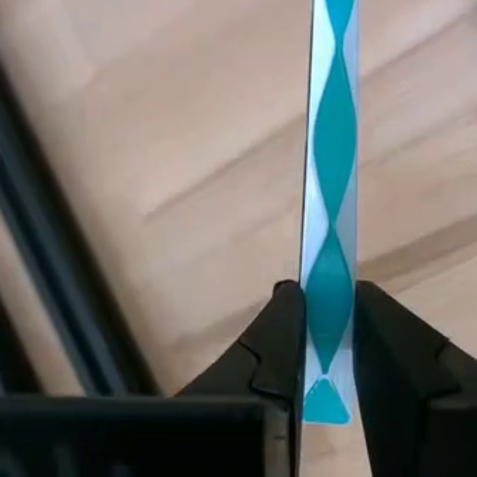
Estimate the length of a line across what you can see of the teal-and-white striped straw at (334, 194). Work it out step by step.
True size ≈ 1.1 cm
Edge pixels: (304, 194), (357, 195)
Apparent size = √((357 − 304)² + (195 − 194)²) = 53 px
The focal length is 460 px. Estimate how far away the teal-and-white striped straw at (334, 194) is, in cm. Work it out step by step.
Distance = focal length × true size / apparent size = 460 × 1.1 / 53 = 9.5 cm
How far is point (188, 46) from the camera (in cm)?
19.4
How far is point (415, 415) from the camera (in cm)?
5.7
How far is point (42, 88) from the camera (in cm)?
20.7
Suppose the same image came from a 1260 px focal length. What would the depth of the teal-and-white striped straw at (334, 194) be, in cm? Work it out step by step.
Distance = focal length × true size / apparent size = 1260 × 1.1 / 53 = 26.2 cm
